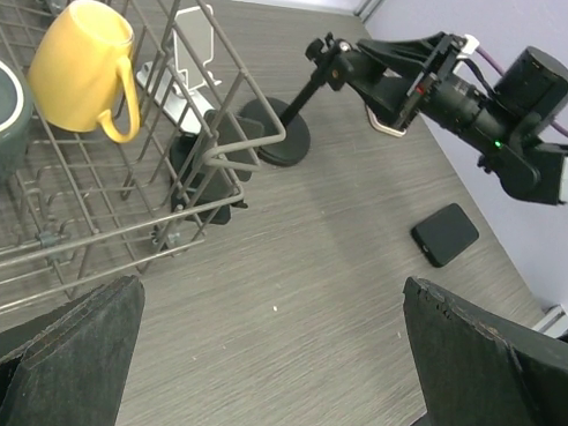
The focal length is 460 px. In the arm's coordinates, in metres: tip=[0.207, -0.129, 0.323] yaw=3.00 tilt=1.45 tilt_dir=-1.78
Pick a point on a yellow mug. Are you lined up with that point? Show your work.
Yellow mug: at (81, 65)
Spot straight below the gripper: (98, 420)
Error right in the picture: about -0.088 m
Error up in the picture: about 0.261 m
Picture right, in the arm's axes = (cos(yaw), sin(yaw)) = (cos(3.00), sin(3.00)) = (-0.990, 0.141)
Picture up, in the arm's axes = (-sin(yaw), cos(yaw)) = (-0.141, -0.990)
Move = error right * picture right + error up * picture up = -0.088 * (-0.990, 0.141) + 0.261 * (-0.141, -0.990) = (0.050, -0.271) m
Goal = tip + move = (0.207, -0.129) + (0.050, -0.271) = (0.257, -0.400) m
Distance to move = sqrt(0.050^2 + (-0.271)^2) = 0.276 m
Lined up (within 0.02 m)? 0.276 >= 0.02, so no
